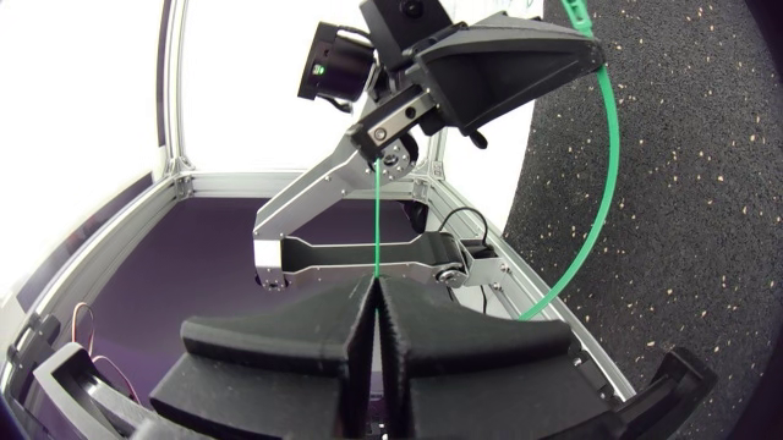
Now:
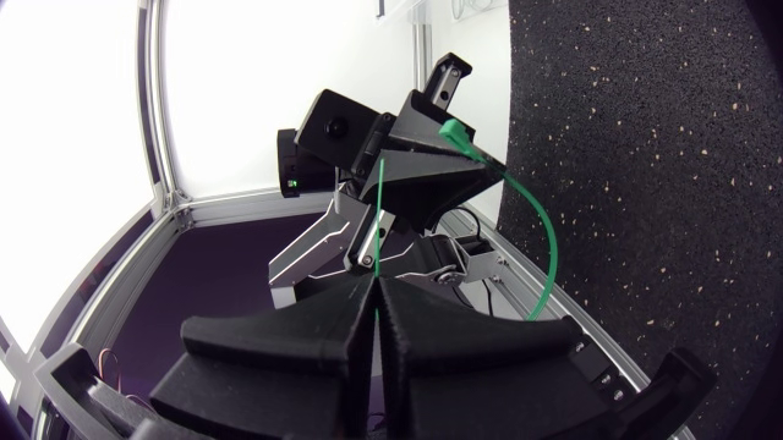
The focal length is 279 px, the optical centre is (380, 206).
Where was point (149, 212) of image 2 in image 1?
[150, 174]
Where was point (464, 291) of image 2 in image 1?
[459, 297]
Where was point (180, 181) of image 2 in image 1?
[184, 146]
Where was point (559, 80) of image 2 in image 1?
[586, 93]
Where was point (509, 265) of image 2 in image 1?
[512, 273]
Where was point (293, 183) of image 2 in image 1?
moved
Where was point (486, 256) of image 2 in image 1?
[489, 261]
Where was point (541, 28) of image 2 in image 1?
hidden
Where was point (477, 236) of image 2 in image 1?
[483, 241]
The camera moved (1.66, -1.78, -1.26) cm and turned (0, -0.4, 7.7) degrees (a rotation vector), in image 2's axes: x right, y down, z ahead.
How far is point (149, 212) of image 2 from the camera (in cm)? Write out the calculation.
Same point in image 1: (150, 174)
Lens distortion: too large to triangulate
Depth by eye: about 56.5 cm
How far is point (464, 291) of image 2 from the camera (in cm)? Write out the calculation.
Same point in image 1: (459, 297)
Lens distortion: small
With the camera's turn undone = (459, 297) rotated by (0, 0.4, -7.7) degrees = (473, 286)
Shift in x = 473 - 464 = 9 px, too small to triangulate
Depth by eye: about 65.7 cm
